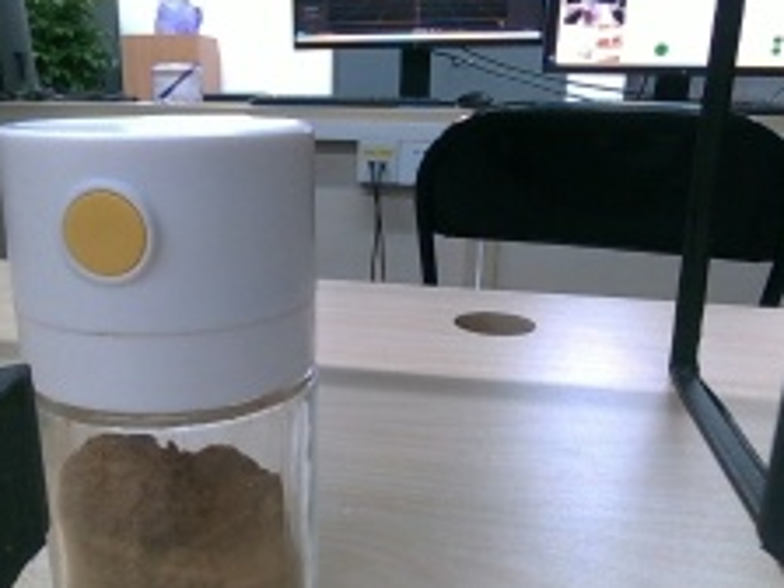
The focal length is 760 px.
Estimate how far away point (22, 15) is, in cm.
209.6
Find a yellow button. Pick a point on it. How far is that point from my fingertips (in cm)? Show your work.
Where the fingertips would meet: at (390, 388), depth ≈ 11.2 cm
Yellow button: at (103, 215), depth ≈ 12.2 cm
Forward = object depth - fingertip depth = 12.2 - 11.2 = 1.0 cm
Right of the fingertips ≈ -4.5 cm
Down from the fingertips ≈ -2.7 cm
Total distance = sqrt(forward^2 + right^2 + down^2) = sqrt(1.0^2 + (-4.5)^2 + (-2.7)^2) = 5.3 cm
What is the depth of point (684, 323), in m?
0.372
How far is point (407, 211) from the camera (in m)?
1.555
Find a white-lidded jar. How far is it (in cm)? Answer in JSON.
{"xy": [155, 201], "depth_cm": 12.2}
